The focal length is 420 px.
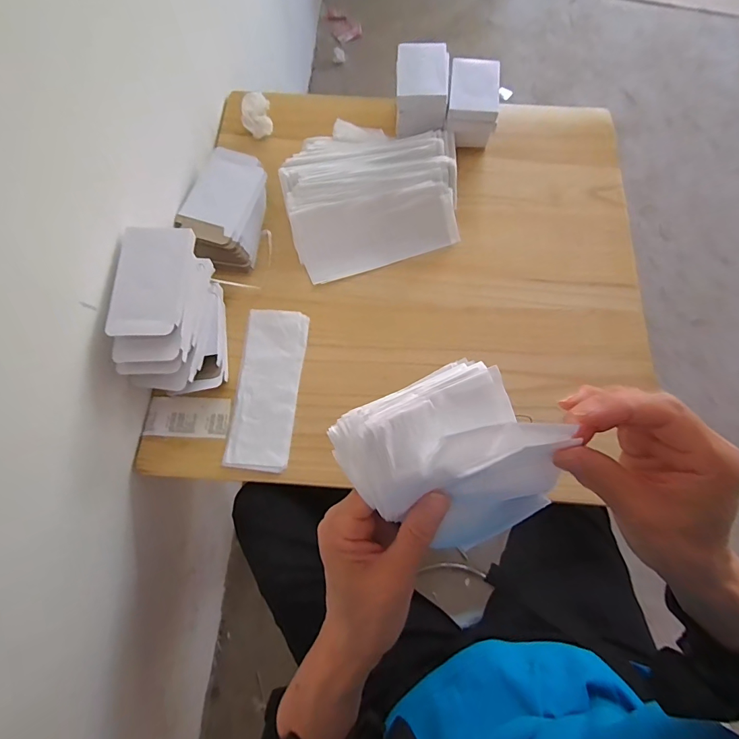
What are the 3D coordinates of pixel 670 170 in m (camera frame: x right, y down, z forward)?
(0.908, -0.599, 1.254)

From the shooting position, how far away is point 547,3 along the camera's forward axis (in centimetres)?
147.3

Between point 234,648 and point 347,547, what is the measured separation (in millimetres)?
933

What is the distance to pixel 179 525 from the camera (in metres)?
0.730

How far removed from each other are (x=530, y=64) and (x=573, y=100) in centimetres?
19.5

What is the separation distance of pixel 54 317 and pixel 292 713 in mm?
444

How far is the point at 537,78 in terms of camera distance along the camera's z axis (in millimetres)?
1386

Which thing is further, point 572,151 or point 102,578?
point 572,151

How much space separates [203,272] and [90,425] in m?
0.247

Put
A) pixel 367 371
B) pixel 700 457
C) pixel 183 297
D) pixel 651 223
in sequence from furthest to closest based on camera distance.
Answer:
pixel 651 223, pixel 367 371, pixel 183 297, pixel 700 457

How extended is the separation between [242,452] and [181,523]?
26.0 cm

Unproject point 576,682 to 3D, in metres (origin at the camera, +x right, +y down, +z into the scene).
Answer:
(0.196, 0.295, 0.392)

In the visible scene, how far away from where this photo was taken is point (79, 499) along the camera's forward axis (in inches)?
19.23

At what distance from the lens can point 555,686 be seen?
39.1 cm

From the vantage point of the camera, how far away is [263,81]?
1.045m

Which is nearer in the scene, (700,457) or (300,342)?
(700,457)

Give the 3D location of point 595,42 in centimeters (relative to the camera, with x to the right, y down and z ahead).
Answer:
(81.0, -117.2, 148.8)

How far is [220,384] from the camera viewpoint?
620 mm

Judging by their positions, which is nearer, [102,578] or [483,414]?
[483,414]

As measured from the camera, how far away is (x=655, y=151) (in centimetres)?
126.7

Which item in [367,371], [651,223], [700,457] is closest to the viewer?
[700,457]

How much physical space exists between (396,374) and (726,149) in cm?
141.5

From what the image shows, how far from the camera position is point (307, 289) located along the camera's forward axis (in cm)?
68.1
